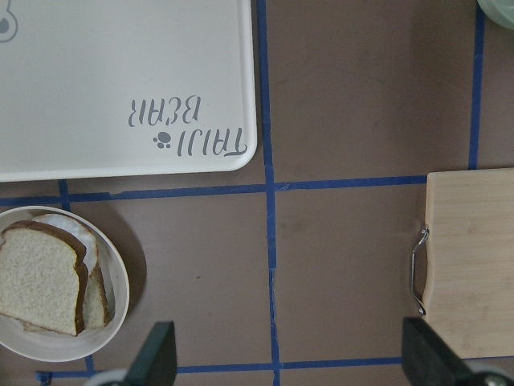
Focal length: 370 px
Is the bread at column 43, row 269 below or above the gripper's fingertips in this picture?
above
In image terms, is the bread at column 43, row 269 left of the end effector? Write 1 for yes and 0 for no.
1
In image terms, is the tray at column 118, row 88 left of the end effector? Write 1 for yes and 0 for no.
1
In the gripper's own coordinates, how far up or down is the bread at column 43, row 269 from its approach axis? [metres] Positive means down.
0.050
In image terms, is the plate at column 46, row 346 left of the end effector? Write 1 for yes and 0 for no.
1
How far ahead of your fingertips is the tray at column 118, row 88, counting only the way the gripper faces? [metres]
0.268
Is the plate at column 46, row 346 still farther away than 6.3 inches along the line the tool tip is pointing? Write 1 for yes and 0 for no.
1
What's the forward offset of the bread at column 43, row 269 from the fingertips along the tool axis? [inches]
9.8
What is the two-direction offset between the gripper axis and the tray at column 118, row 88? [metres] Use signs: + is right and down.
[-0.169, -0.151]
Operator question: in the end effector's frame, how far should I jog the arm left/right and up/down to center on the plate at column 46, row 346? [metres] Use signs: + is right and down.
[-0.281, 0.163]
